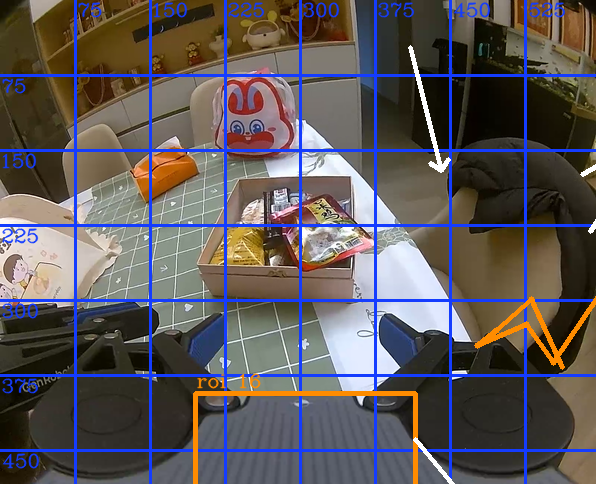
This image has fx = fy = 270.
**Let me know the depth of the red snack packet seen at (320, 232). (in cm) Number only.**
34.9

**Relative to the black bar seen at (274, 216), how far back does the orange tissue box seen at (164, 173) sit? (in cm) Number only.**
19.3

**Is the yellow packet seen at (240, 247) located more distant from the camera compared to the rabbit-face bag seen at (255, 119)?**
No

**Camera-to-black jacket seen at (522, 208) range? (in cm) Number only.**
41.7

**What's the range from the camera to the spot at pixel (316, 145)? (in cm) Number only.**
65.0

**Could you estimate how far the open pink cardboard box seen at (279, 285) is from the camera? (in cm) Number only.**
34.9

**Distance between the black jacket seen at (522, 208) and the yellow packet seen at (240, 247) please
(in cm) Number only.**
52.4

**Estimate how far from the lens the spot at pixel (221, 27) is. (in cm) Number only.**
114.2

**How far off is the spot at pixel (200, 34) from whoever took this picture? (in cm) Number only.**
115.2

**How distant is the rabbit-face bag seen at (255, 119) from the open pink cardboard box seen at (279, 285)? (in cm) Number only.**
42.0

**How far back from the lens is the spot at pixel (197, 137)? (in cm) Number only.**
119.8

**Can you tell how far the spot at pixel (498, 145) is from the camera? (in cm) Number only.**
48.6

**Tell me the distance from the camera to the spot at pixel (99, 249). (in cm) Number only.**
46.5

